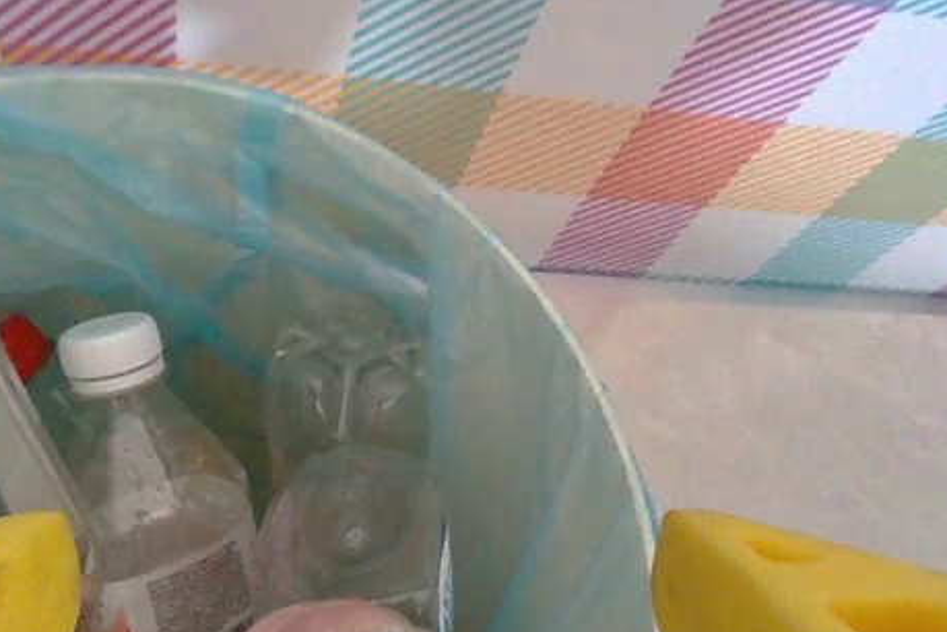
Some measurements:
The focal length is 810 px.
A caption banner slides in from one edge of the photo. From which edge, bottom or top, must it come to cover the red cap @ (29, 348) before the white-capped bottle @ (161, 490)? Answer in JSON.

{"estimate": "top"}

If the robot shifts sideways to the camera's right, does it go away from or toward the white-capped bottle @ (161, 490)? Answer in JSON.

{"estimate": "away from"}

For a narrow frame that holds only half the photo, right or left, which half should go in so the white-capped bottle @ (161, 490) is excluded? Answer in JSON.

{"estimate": "right"}

